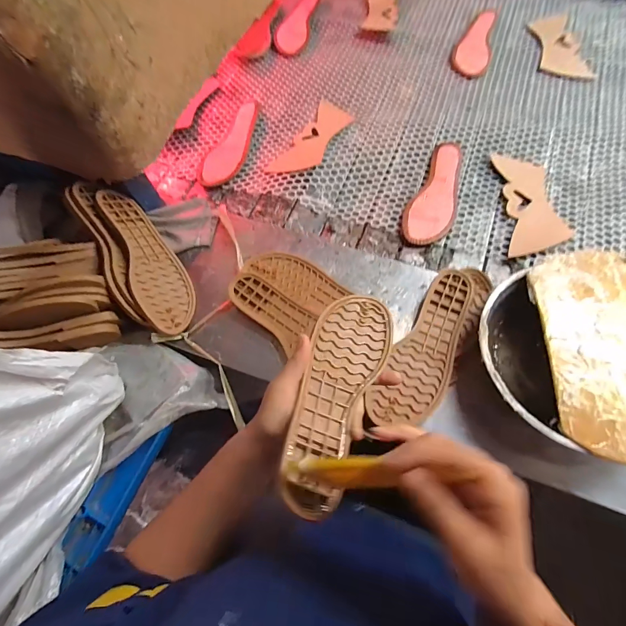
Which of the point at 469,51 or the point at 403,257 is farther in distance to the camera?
the point at 469,51

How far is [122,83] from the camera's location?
42.0 centimetres

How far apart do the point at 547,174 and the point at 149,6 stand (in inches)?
25.47

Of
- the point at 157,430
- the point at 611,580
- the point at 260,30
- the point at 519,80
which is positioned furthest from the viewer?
the point at 611,580

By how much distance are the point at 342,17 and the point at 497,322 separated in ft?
2.66

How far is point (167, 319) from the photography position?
475 millimetres

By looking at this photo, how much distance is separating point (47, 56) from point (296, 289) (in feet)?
1.19

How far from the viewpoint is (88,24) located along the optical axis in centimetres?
36.5

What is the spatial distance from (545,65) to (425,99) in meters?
0.27

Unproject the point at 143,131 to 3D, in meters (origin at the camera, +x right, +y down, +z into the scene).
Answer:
(-0.228, -0.244, 0.467)

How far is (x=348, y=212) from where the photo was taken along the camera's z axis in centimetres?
60.3

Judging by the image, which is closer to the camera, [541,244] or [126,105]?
[126,105]

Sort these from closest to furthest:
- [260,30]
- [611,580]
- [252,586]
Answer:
1. [252,586]
2. [260,30]
3. [611,580]

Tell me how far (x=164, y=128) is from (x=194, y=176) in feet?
0.52

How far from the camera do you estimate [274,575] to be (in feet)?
0.85

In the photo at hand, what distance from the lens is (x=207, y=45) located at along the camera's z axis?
0.53 meters

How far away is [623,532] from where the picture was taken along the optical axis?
0.97 meters

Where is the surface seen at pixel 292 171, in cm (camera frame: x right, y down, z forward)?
(-3.6, -25.1, 61.8)

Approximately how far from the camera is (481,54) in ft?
2.39

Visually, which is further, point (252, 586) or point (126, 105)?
point (126, 105)

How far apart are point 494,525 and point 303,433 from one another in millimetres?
152

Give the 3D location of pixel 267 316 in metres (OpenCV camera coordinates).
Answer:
(-0.063, 0.005, 0.486)

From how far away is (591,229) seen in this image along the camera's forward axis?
1.798 feet
